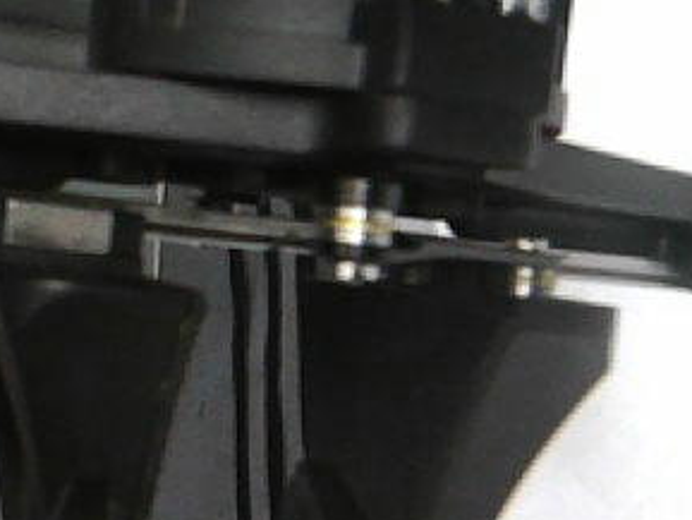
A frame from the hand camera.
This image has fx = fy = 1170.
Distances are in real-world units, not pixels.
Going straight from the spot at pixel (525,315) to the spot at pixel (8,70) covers 75 millimeters.
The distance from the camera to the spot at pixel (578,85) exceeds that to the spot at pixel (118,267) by 216 millimeters.
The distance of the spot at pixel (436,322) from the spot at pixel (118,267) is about 53 millimeters.
